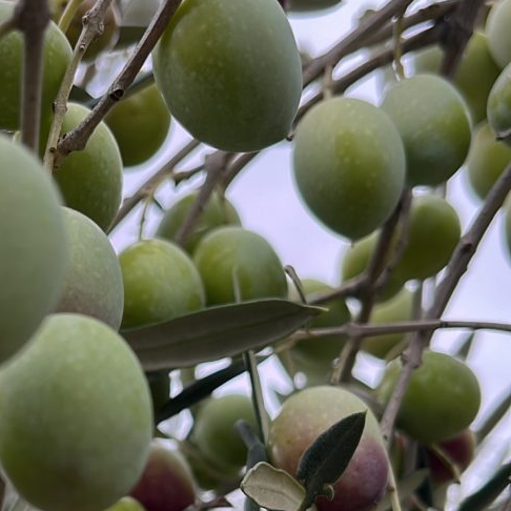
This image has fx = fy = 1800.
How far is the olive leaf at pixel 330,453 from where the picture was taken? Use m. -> about 0.289 m
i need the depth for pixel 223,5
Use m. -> about 0.274 m
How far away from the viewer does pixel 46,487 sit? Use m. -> about 0.215 m
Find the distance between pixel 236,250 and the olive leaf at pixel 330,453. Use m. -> about 0.077 m
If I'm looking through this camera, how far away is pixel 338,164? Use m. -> about 0.338 m
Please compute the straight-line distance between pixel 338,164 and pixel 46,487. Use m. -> about 0.145 m
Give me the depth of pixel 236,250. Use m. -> about 0.355 m
